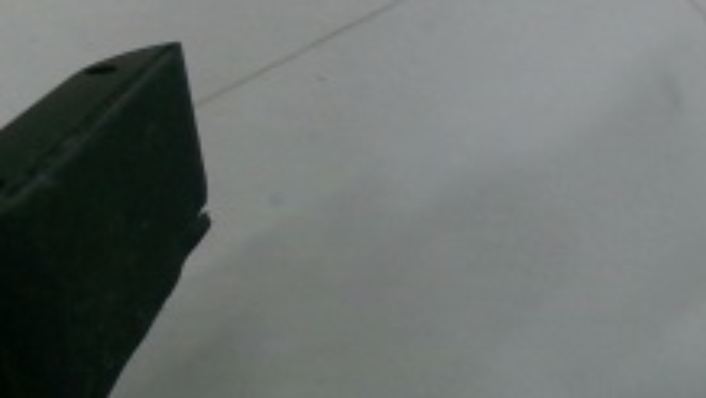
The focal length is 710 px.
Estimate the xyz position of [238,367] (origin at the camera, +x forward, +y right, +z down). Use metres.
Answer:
(0.126, -0.018, 0.028)

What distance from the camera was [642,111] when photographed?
13.6cm

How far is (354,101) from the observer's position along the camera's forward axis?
0.14m

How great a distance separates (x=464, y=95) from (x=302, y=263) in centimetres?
4.5

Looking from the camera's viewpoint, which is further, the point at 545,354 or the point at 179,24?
the point at 179,24

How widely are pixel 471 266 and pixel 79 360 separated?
7.2cm

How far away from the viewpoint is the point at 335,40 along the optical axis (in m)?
0.14

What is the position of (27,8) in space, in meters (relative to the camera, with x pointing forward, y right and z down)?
(0.148, -0.063, -0.038)

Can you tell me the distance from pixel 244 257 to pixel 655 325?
0.07 meters

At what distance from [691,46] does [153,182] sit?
0.11m

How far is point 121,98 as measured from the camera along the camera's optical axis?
0.08 m

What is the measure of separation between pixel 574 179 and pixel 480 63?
0.03 m

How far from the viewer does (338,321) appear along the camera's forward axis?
12.7 centimetres

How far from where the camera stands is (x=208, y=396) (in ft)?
0.41

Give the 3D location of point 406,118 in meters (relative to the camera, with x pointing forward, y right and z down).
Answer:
(0.138, 0.011, -0.016)

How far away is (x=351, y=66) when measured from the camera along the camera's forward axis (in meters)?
0.14

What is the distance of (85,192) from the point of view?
0.241 ft

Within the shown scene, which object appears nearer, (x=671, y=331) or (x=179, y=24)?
(x=671, y=331)

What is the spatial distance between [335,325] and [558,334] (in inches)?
1.56

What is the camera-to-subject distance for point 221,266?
131mm
